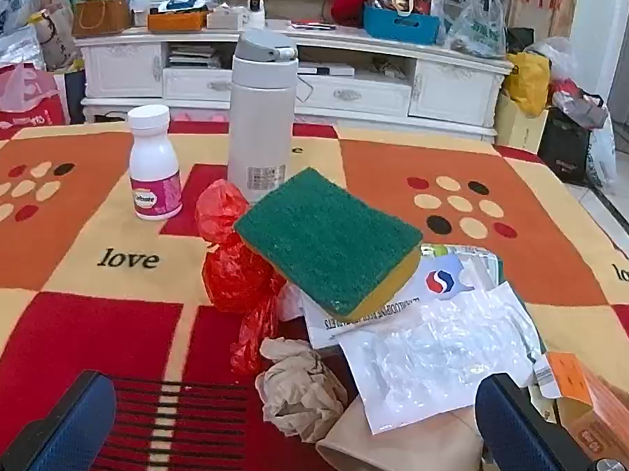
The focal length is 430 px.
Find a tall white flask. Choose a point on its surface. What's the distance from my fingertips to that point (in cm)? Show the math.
Where the fingertips would meet: at (294, 373), depth ~ 13.1 cm
Tall white flask: at (264, 69), depth ~ 35.8 cm
Ahead = object depth - fingertip depth = 35.8 - 13.1 = 22.7 cm
Right of the fingertips ~ -2.7 cm
Down from the fingertips ~ -20.5 cm
Straight-line distance = sqrt(ahead**2 + right**2 + down**2) = sqrt(22.7**2 + (-2.7)**2 + (-20.5)**2) = 30.7 cm
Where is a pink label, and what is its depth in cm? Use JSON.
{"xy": [155, 198], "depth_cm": 39.7}
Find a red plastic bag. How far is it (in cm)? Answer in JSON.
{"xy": [240, 284], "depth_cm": 26.8}
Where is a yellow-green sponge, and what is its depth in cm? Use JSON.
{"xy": [350, 255], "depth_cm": 22.9}
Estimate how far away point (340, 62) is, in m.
1.839
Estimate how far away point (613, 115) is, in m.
3.098
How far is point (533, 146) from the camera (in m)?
1.733
